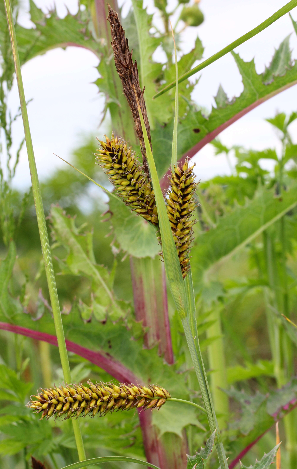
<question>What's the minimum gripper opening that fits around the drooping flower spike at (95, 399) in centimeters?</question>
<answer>0.7 centimetres</answer>
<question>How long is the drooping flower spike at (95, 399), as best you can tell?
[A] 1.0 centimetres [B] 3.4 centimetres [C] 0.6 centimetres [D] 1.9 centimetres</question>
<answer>[B]</answer>
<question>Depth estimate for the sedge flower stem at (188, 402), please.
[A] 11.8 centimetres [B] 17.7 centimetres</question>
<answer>[A]</answer>
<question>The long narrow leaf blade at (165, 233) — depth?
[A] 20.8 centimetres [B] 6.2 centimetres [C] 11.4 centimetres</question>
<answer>[C]</answer>
